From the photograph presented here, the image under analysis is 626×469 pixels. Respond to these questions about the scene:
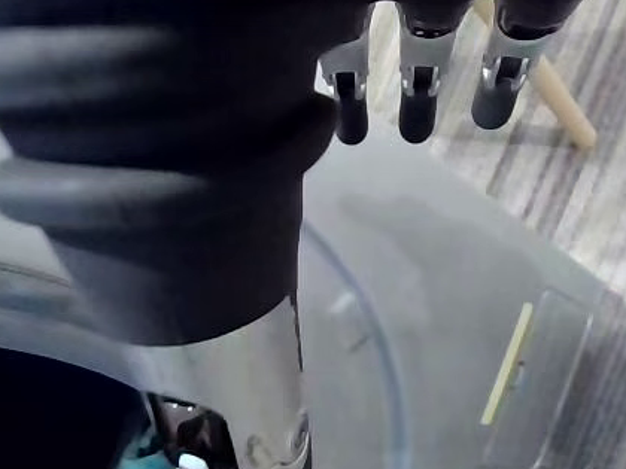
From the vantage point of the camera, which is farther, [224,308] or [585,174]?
[585,174]

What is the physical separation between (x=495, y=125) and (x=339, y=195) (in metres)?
0.078

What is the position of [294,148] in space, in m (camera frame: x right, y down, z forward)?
(-0.002, -0.012, 0.065)

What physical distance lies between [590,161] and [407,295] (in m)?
0.331

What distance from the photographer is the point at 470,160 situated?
56.5 cm

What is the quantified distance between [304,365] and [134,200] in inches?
6.48

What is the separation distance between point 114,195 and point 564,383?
1.305 ft

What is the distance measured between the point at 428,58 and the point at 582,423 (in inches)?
15.34

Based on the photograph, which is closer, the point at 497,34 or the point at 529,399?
the point at 497,34

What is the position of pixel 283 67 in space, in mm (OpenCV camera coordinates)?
(-3, -21, 57)

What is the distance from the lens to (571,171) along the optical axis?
1.474ft

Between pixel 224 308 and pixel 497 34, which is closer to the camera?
pixel 224 308

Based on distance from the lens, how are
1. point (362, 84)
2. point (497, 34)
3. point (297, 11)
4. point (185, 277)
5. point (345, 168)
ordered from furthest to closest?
1. point (345, 168)
2. point (362, 84)
3. point (497, 34)
4. point (185, 277)
5. point (297, 11)

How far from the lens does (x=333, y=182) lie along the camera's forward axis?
0.639 ft

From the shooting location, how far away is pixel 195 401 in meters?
0.103

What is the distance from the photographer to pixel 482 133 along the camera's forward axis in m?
0.563

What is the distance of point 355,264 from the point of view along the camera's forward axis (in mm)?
212

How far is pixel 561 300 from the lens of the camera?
12.87 inches

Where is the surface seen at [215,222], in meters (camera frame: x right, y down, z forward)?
(-0.013, -0.002, 0.065)

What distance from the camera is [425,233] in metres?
0.232

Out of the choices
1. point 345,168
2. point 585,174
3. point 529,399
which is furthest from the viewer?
point 585,174

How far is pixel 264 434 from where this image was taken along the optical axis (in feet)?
0.378
